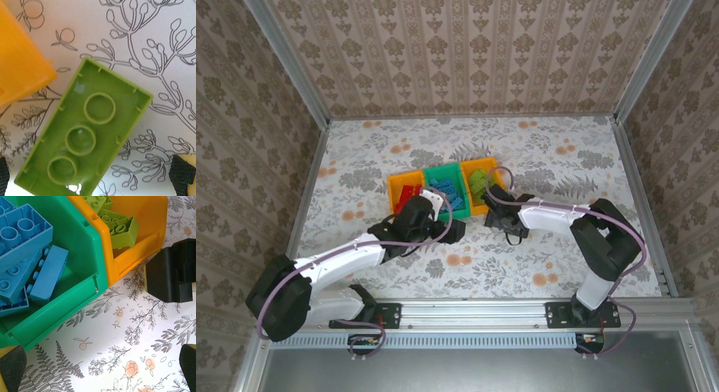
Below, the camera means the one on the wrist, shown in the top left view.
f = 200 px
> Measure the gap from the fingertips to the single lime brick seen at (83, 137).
1.6 centimetres.
